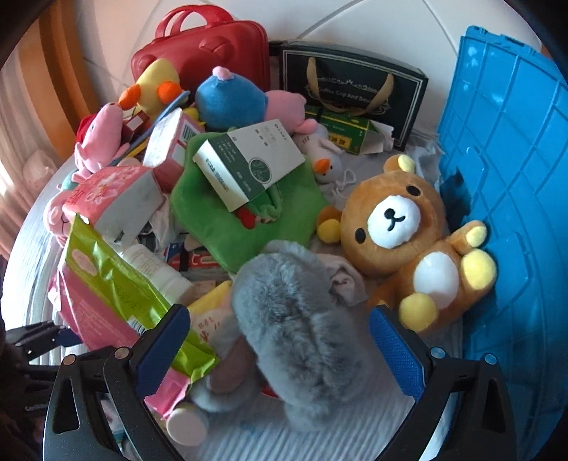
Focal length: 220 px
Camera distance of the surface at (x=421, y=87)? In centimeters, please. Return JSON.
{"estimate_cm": 24.9}

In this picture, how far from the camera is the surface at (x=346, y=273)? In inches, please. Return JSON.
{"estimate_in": 7.8}

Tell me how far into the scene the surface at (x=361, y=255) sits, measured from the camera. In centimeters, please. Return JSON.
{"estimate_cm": 19.7}

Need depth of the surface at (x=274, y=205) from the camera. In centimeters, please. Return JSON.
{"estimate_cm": 26.9}

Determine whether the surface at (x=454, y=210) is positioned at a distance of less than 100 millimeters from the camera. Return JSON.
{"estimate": false}

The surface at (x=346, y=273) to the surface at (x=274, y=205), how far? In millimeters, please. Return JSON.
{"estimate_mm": 124}

